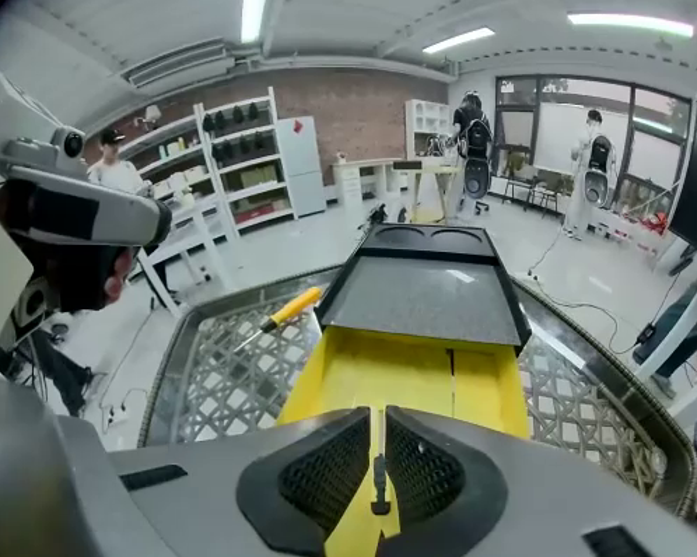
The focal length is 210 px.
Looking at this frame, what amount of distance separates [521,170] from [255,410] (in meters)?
5.048

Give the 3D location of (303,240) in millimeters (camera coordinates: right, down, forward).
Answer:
(-558, -475, 2601)

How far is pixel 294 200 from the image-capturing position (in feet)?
10.920

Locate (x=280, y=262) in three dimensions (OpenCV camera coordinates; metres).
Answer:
(-0.694, -0.171, 2.152)

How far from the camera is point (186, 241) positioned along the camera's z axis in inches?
55.38

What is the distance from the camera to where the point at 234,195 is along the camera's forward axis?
3011 mm

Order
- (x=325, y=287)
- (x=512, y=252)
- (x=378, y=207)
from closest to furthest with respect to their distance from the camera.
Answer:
(x=325, y=287)
(x=512, y=252)
(x=378, y=207)

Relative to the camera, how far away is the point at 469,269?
256 millimetres

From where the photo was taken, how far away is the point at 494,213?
9.187 feet

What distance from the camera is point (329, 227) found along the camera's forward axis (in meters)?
2.902

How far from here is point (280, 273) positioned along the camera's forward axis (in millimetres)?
1948

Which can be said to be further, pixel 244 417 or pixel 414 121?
pixel 414 121

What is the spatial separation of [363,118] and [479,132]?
2570mm

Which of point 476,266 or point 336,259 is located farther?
point 336,259

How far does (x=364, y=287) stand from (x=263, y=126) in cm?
348.0

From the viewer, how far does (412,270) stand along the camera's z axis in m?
0.274

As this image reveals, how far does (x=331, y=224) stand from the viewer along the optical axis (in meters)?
2.991

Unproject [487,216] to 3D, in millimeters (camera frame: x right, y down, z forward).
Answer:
(2008, -972, 2694)

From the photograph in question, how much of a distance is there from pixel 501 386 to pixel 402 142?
493.0cm

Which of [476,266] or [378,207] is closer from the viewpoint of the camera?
[476,266]

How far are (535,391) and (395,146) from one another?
4843 mm

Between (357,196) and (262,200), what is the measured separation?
165.9cm

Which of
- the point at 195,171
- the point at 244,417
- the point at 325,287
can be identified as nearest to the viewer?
the point at 244,417
